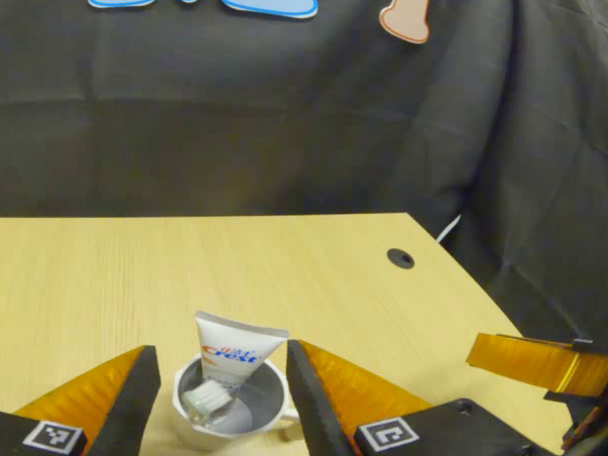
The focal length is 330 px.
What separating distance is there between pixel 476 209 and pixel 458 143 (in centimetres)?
23.7

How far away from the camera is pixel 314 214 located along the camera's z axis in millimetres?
797

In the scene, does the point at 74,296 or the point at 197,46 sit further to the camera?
the point at 197,46

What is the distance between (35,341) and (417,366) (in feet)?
1.693

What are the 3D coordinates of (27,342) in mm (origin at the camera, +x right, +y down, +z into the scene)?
(-314, 169, 253)

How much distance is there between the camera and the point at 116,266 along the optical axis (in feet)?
1.357

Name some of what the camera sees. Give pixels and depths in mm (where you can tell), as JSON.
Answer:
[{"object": "light wood desktop", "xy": [62, 289], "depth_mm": 340}, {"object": "cup", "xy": [228, 414]}]

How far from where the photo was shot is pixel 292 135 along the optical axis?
2.171 feet

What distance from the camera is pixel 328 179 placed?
2.488 feet

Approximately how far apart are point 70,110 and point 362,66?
0.628m

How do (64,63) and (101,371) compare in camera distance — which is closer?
(101,371)

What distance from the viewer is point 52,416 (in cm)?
6.2

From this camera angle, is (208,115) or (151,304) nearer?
(151,304)

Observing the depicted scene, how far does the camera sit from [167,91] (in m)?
0.507

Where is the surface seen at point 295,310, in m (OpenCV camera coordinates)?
(-0.008, 0.137, 0.458)

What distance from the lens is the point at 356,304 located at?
50.4cm

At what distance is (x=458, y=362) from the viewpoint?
43.9 centimetres

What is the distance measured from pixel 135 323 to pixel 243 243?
0.850ft
